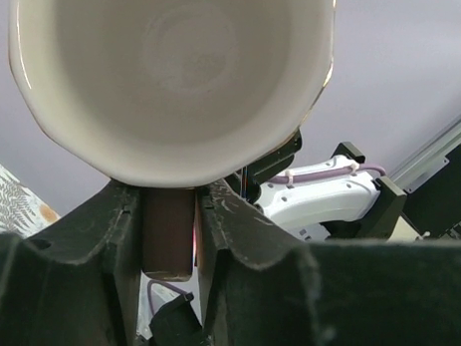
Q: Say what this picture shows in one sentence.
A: A dark robot gripper holds a cream-colored cup by its brown handle above a pale surface, with a white and black robot arm in the background.
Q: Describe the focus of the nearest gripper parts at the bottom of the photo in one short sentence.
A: The nearest gripper parts are somewhat blurry.
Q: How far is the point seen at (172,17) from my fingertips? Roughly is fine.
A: About 0.05 meters
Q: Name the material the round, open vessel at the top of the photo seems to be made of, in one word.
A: Ceramic
